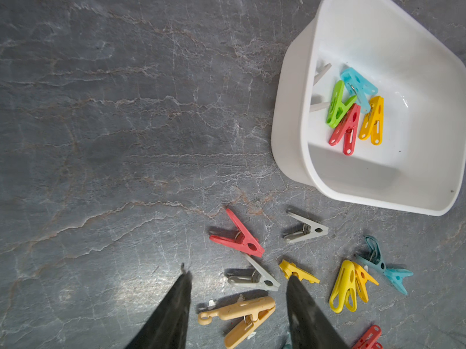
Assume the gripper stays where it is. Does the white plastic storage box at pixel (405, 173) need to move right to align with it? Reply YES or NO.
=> NO.
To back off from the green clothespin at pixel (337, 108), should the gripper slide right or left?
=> left
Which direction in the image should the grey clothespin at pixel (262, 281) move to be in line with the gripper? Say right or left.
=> left
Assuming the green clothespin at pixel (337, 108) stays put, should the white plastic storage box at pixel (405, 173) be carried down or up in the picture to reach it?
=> up
